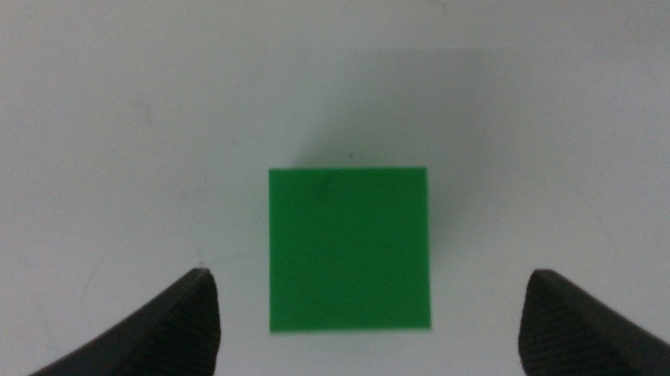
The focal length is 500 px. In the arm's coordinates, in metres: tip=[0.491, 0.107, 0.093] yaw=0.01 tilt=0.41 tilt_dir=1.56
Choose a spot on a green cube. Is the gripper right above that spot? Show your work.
Green cube: pixel (348, 212)
Going straight down, the gripper lands at: (362, 285)
Offset right in the picture ≈ -0.005 m
Offset up in the picture ≈ 0.022 m
Picture right, in the arm's axes = (cos(yaw), sin(yaw)) = (cos(0.01), sin(0.01)) = (1.000, 0.010)
Picture up, in the arm's axes = (-sin(yaw), cos(yaw)) = (-0.010, 1.000)
Move = offset right × picture right + offset up × picture up = -0.005 × (1.000, 0.010) + 0.022 × (-0.010, 1.000) = (-0.005, 0.022) m
Goal = tip + move = (0.491, 0.107) + (-0.005, 0.022) = (0.486, 0.129) m
Length of the move = √((-0.005)² + 0.022²) = 0.023 m
Lined up (within 0.02 m)? 0.023 ≥ 0.02, so no
